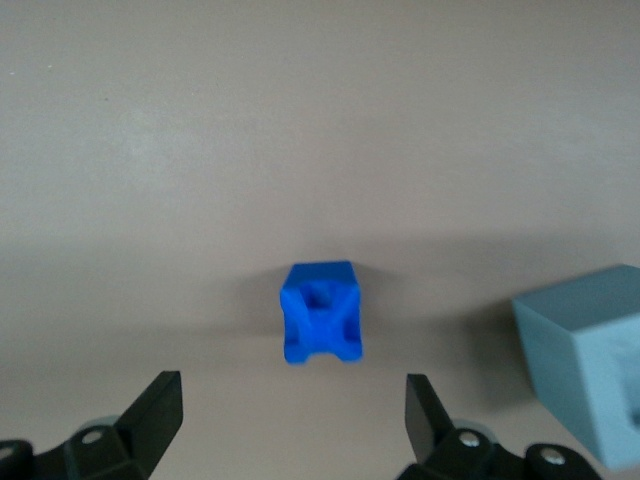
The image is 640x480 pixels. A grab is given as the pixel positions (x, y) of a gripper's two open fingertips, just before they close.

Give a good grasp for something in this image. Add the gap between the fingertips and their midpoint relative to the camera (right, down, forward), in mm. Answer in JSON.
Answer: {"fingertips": [[268, 316], [375, 310]], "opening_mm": 66, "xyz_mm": [-2, 45, 240]}

